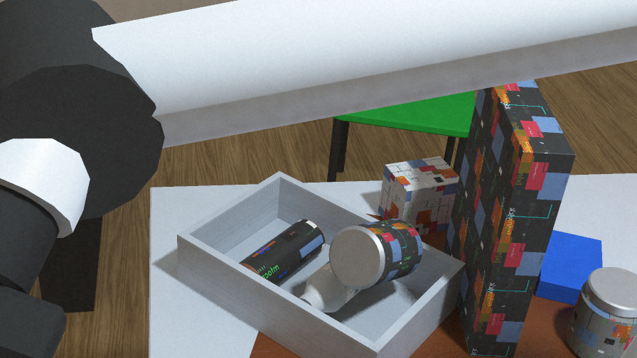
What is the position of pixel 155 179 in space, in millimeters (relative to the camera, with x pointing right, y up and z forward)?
(-575, -1, 2772)

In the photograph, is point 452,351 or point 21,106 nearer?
point 21,106

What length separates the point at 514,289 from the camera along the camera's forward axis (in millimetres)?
890

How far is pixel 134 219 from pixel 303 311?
1.783 m

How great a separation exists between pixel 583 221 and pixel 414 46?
875 mm

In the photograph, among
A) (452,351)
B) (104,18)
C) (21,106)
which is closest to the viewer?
(21,106)

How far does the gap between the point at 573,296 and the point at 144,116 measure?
0.768m

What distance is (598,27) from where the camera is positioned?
416mm

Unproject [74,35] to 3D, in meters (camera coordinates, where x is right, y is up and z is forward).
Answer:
(-0.131, 0.077, 0.422)

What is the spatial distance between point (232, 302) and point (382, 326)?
18.9cm

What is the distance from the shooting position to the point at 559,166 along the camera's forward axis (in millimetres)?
798

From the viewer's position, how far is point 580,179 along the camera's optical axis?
4.283 ft

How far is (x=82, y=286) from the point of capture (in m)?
2.146

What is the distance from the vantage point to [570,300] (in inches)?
40.79

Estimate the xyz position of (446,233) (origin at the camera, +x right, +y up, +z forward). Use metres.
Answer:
(0.187, -0.080, 1.150)

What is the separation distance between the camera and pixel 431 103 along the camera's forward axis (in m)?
2.427

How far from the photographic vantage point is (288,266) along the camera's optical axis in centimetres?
99.9

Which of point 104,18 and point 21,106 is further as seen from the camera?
point 104,18

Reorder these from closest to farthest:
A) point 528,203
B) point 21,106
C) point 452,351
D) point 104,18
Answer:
point 21,106 → point 104,18 → point 528,203 → point 452,351

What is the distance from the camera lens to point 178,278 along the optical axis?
1.017m

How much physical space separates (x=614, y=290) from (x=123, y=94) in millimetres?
698

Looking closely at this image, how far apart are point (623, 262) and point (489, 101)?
1.237 feet

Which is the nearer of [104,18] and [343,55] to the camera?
[343,55]
